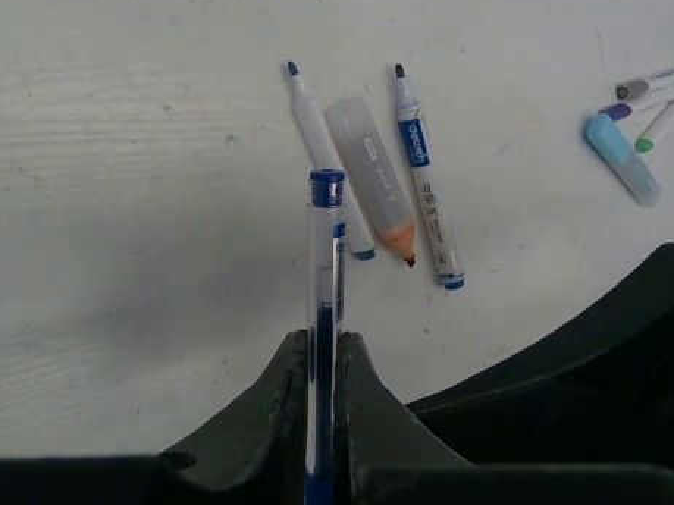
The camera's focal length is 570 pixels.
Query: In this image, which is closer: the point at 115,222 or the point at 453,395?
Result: The point at 453,395
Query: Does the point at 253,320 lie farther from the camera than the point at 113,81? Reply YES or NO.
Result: YES
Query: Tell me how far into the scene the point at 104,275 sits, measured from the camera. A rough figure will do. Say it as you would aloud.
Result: Twenty-five centimetres
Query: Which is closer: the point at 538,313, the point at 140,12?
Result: The point at 140,12
